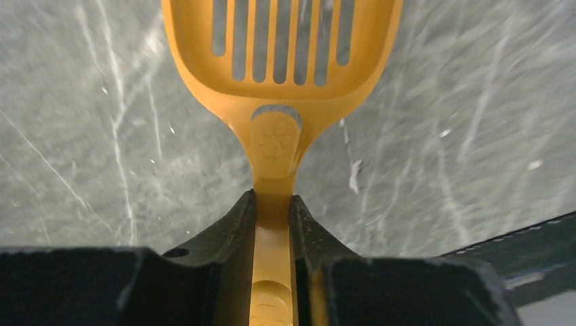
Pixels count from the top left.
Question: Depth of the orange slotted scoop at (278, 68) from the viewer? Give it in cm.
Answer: about 15.9 cm

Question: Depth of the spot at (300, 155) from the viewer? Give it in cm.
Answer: about 13.5 cm

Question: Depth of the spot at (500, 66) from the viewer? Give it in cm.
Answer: about 23.2 cm

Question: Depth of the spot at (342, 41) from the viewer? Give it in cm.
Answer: about 15.5 cm

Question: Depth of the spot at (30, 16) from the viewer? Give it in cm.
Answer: about 17.7 cm

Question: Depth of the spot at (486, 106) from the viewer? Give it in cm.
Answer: about 24.3 cm

